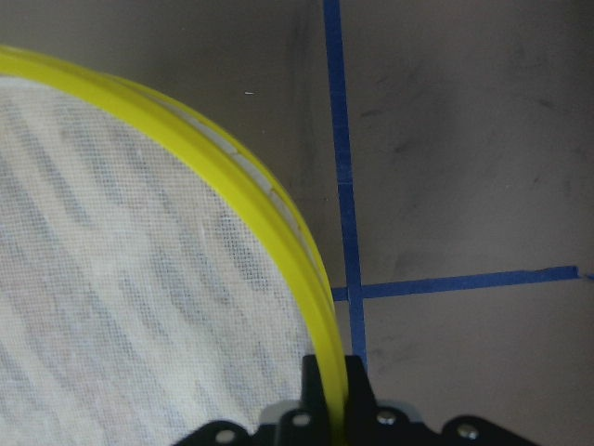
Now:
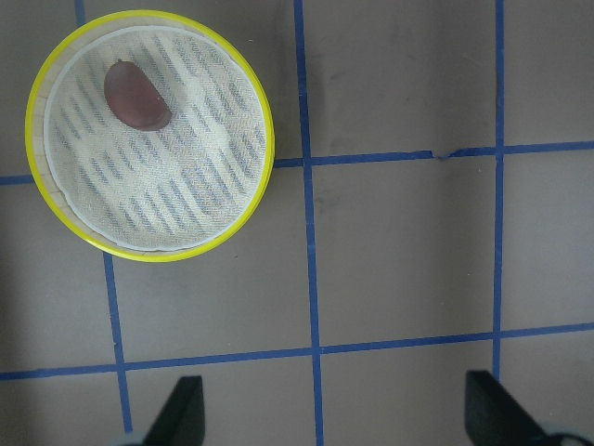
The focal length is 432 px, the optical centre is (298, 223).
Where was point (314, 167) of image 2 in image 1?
[367, 301]
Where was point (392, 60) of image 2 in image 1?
[508, 113]
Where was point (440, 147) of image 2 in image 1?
[590, 259]
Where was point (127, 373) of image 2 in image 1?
out of view
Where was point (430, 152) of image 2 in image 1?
[573, 269]
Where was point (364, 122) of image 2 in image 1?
[455, 223]
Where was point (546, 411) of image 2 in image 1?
out of view
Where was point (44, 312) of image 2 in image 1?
out of view
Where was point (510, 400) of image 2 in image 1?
on the gripper
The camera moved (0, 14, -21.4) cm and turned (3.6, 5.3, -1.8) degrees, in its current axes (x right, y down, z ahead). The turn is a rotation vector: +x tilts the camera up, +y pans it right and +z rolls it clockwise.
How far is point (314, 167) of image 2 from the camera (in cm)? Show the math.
Same point in image 1: (367, 301)
Lens distortion: small
Corrected for the turn = (367, 301) rotated by (-3.6, -5.3, 1.8) degrees = (324, 330)
Disparity in y = 330 − 167 = 163 px
Pixels from centre = 330 − 223 = 107 px
Depth = (focal length × move down − pixels from centre × move ahead) / disparity = (432 × 14 − 107 × (-21.4)) / 163 = (6048 − (-2289.8)) / 163 = 8337.8 / 163 = 51.2 cm
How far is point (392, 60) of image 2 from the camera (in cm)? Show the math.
Same point in image 1: (508, 113)
Lens distortion: small
Corrected for the turn = (508, 113) rotated by (-3.6, -5.3, 1.8) degrees = (461, 151)
Disparity in y = 151 − 60 = 91 px
Pixels from centre = 151 − 223 = -72 px
Depth = (focal length × move down − pixels from centre × move ahead) / disparity = (432 × 14 − (-72) × (-21.4)) / 91 = (6048 − 1540.8) / 91 = 4507.2 / 91 = 49.5 cm
